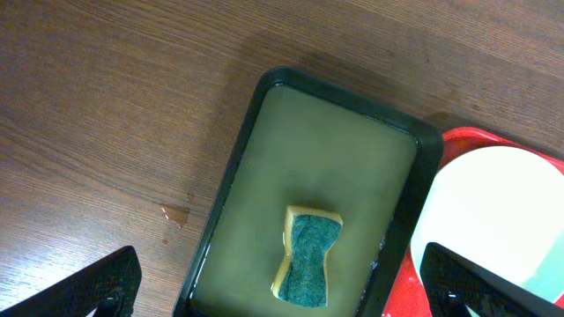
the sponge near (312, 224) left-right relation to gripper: right
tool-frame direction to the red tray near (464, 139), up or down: down
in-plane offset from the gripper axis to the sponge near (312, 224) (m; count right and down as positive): (0.029, 0.107)
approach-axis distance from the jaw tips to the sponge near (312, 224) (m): 0.150
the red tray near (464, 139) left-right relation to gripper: right
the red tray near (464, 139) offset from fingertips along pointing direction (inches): 8.6
